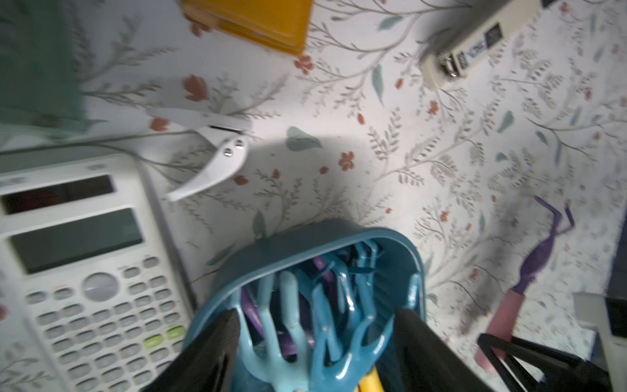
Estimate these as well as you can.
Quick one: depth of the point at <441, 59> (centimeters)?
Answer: approximately 18.6 centimeters
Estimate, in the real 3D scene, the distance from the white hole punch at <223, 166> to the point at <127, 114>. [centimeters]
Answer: approximately 6.6 centimeters
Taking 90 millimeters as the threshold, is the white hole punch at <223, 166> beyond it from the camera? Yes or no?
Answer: yes
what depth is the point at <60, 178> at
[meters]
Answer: approximately 0.121 meters
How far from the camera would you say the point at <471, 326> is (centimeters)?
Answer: approximately 30.5 centimeters
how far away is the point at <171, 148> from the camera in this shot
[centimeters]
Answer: approximately 14.8 centimeters
